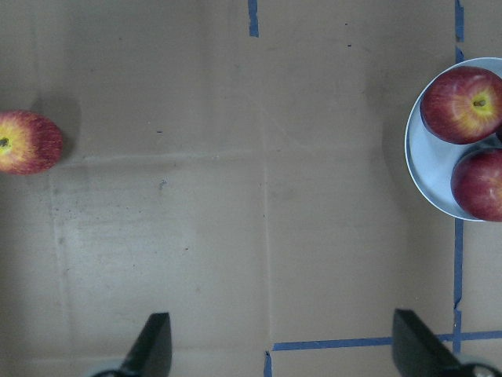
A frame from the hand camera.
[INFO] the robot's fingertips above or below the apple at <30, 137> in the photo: below
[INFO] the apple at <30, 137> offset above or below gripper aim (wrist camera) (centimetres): 9 up
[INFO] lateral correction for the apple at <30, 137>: left
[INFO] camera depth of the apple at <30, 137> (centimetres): 36
